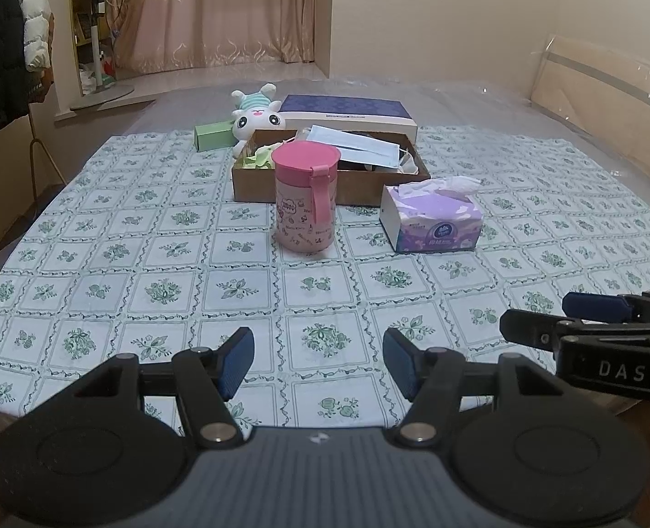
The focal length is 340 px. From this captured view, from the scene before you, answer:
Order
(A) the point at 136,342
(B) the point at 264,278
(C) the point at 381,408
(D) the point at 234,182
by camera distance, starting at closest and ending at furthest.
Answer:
(C) the point at 381,408
(A) the point at 136,342
(B) the point at 264,278
(D) the point at 234,182

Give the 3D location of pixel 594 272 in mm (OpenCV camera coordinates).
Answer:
(474, 20, 461)

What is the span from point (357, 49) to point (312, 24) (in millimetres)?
673

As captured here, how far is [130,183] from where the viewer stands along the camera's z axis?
62.0 cm

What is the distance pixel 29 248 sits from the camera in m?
0.441

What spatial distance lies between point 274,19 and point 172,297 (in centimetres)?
214.5

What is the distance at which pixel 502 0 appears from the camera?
1.217m

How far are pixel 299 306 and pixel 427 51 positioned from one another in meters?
1.590

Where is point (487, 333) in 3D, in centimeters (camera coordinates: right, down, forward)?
(19.9, 8.7, 37.9)

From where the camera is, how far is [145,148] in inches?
30.08

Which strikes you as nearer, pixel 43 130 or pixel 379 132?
pixel 379 132

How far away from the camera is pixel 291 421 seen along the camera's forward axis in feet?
0.977

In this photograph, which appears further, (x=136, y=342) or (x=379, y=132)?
(x=379, y=132)

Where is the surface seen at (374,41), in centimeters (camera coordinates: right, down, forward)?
(24.0, -104.9, 136.2)

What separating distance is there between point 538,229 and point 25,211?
7.102 ft

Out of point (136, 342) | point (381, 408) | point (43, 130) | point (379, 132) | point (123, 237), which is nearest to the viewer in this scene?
point (381, 408)

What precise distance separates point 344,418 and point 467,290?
243 millimetres

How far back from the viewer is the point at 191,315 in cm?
38.6

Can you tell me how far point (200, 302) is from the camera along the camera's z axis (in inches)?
15.82

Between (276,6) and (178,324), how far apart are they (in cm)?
219.1

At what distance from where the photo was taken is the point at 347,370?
0.345m

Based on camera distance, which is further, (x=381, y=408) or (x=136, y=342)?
(x=136, y=342)

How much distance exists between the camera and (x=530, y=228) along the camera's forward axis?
0.555 meters
